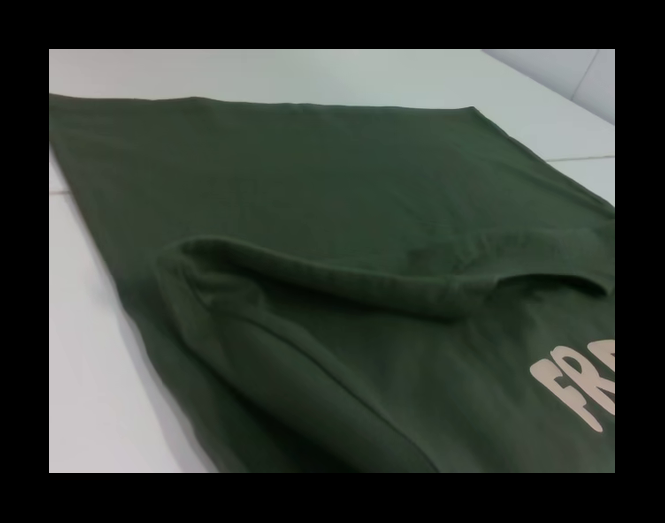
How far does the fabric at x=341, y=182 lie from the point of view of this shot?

Around 44.1 cm.

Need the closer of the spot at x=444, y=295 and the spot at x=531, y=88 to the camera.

The spot at x=444, y=295.

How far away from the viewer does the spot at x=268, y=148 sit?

Around 45.0 cm.

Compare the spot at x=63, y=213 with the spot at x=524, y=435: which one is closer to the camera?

The spot at x=524, y=435.

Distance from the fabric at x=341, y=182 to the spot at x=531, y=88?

Around 64.2 cm.

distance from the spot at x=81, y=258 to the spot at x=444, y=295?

Around 20.9 cm.

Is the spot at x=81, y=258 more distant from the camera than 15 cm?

Yes.

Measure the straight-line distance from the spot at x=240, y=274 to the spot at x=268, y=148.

Around 18.9 cm.

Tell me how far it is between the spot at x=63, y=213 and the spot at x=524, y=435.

Around 27.8 cm.

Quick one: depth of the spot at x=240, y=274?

Around 29.1 cm.

